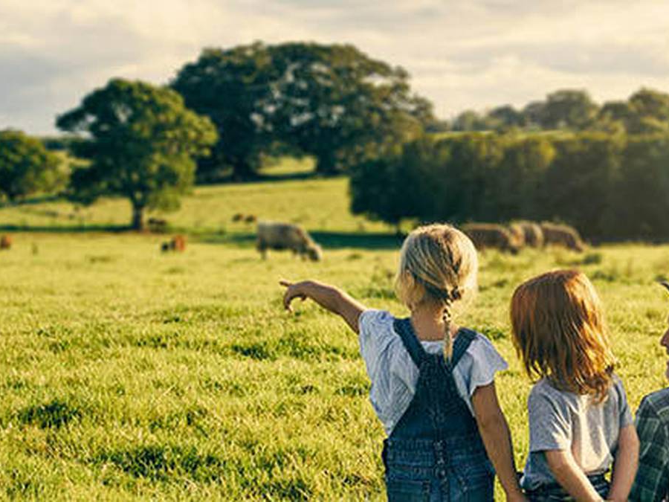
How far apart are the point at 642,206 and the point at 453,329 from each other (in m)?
58.5

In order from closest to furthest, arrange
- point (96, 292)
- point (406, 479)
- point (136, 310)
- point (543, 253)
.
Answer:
1. point (406, 479)
2. point (136, 310)
3. point (96, 292)
4. point (543, 253)

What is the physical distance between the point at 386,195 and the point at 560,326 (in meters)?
60.5

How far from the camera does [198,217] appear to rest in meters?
67.3

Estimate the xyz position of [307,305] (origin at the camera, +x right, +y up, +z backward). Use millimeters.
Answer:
(-442, -880, -12110)

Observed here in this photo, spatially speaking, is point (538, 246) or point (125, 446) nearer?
point (125, 446)

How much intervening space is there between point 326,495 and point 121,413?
7.29ft

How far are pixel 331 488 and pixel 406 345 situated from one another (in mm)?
1546

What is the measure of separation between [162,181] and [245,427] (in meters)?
54.8

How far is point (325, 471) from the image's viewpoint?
515 cm

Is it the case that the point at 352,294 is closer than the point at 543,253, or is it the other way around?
the point at 352,294

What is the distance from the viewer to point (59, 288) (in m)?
16.3

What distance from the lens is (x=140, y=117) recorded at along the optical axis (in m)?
58.1

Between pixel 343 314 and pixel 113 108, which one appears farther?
pixel 113 108

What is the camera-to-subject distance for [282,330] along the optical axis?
9.47 meters

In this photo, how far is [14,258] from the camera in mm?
31063

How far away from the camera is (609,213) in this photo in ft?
190

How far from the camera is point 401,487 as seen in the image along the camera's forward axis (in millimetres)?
3859

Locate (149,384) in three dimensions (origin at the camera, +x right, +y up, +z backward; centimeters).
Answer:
(-175, -126, -697)

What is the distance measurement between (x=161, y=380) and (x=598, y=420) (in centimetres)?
448

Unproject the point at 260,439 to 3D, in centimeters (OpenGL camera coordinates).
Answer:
(-56, -144, -568)

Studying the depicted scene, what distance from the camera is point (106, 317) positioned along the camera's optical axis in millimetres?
11300

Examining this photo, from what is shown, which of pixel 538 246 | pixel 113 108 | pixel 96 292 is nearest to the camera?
pixel 96 292
